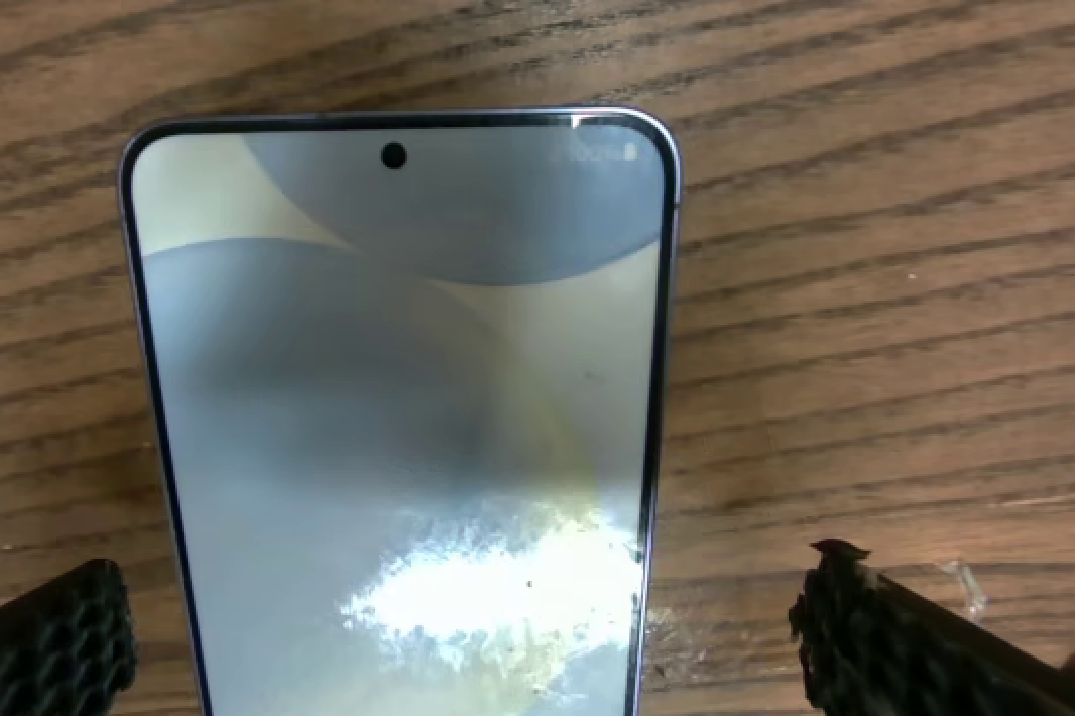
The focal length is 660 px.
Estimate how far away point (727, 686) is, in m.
0.122
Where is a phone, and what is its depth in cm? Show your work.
Location: (400, 265)
Edge pixels: (158, 427), (660, 413)
Size in the image = sqrt((660 - 158)**2 + (427 - 413)**2) = 502 px
Actual size ~ 7.6 cm
Depth = focal length * actual size / size in the image = 660 * 7.6 / 502 = 10.0 cm
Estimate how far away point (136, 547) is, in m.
0.113
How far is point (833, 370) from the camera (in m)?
0.104
